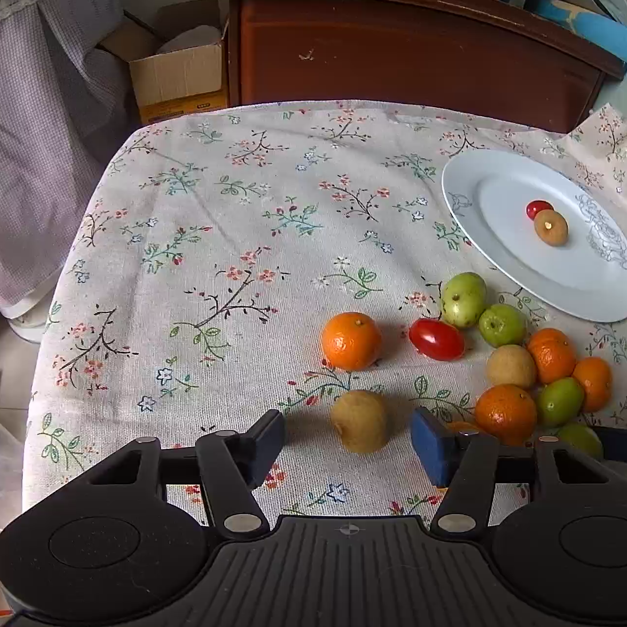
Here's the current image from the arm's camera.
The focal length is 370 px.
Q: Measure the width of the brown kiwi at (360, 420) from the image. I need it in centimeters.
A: 2.6 cm
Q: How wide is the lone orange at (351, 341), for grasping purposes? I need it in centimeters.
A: 3.0 cm
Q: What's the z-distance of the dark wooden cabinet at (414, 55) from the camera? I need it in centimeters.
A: 28.8 cm
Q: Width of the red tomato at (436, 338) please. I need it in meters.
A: 0.020 m
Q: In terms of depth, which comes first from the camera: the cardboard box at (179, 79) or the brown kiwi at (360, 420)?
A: the brown kiwi
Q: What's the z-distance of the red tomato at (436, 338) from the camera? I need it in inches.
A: 7.4 in
